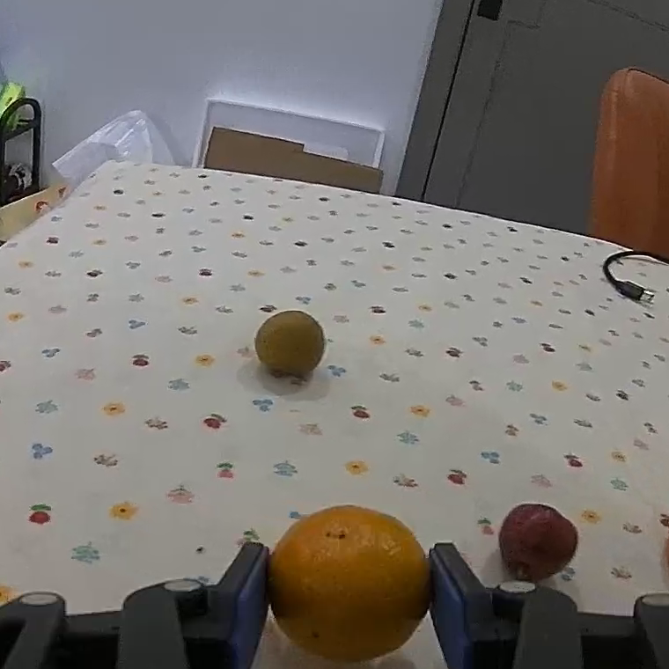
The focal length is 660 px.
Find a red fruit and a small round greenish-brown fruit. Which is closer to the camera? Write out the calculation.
Red fruit: pixel (537, 540), depth ≈ 19.1 cm
Small round greenish-brown fruit: pixel (288, 345), depth ≈ 25.7 cm
Depths: 19.1 < 25.7
Answer: red fruit
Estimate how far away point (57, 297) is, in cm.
27.9
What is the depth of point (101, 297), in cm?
28.7
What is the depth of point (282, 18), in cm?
140.8
